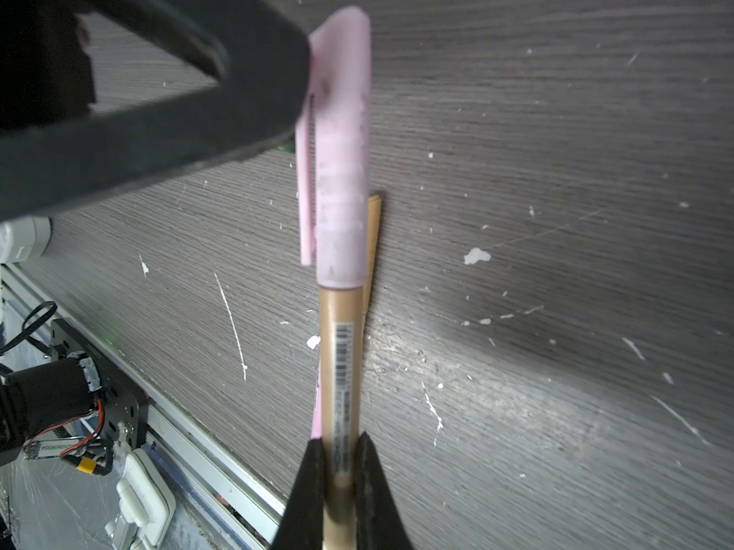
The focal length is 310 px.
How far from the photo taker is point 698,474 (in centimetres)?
12.2

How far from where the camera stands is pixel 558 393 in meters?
0.139

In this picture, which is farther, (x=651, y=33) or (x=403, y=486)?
(x=403, y=486)

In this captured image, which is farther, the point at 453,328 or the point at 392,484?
the point at 392,484

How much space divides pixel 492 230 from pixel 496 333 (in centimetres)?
4.4

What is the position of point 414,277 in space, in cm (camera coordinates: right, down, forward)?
(2.3, 0.1, 16.0)

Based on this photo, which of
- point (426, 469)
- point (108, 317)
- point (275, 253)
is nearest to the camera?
point (426, 469)

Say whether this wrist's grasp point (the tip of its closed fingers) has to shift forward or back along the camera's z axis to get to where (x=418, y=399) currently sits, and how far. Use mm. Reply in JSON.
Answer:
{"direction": "forward", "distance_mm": 72}

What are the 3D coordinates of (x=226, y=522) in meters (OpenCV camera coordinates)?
(-0.118, 0.194, 0.247)

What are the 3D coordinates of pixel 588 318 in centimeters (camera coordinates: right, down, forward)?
(8.8, 1.6, 13.1)

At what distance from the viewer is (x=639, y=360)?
0.414ft

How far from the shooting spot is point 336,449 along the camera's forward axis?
8.2 centimetres

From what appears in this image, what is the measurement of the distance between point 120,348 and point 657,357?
40.6 cm

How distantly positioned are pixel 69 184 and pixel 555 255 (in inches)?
5.99

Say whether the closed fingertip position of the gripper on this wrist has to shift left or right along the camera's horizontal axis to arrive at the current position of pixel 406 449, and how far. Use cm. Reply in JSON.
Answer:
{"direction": "right", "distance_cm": 3.1}

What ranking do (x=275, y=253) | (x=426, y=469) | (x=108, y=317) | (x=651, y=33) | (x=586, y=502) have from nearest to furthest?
1. (x=651, y=33)
2. (x=586, y=502)
3. (x=426, y=469)
4. (x=275, y=253)
5. (x=108, y=317)

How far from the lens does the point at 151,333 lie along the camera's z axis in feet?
0.889

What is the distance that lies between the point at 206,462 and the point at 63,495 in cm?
37.0

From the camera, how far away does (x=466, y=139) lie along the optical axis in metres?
0.143

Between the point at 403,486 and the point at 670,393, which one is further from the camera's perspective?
the point at 403,486

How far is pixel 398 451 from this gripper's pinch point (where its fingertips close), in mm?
94

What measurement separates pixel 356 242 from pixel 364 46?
4.1 centimetres

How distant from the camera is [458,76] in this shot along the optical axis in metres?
0.142

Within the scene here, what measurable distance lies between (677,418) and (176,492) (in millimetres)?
353

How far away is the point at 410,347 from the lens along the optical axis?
16.4 centimetres

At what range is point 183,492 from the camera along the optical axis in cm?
26.5

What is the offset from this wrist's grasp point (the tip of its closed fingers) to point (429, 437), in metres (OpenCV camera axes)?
(0.042, 0.029, 0.072)
